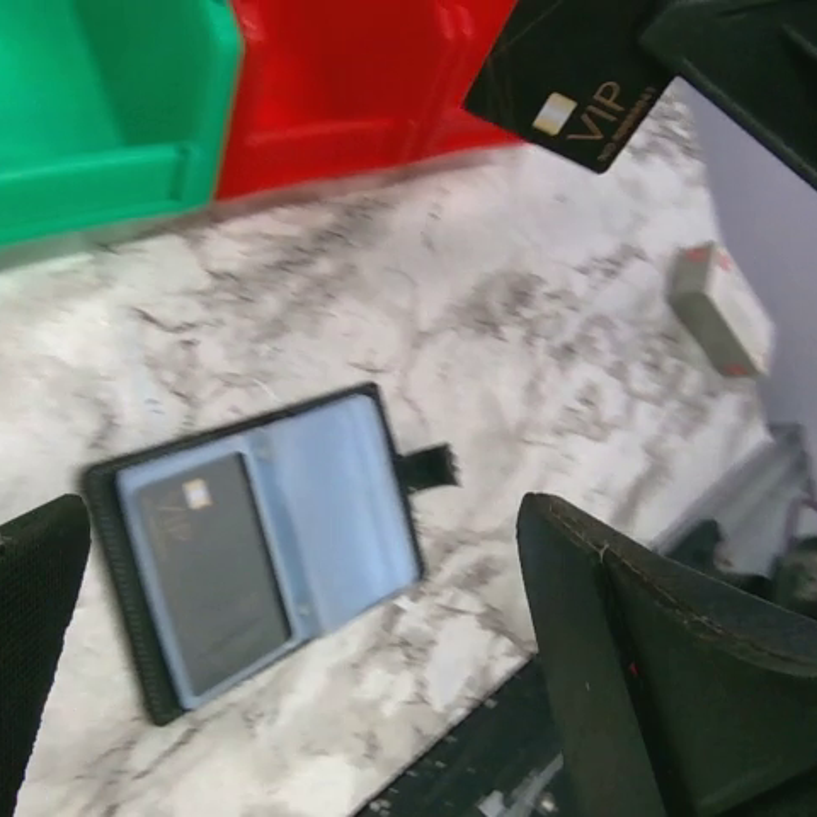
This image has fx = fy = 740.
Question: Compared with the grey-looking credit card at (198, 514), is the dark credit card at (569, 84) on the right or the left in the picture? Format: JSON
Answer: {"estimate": "right"}

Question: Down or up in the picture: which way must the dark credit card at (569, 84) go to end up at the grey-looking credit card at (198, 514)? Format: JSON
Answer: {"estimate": "down"}

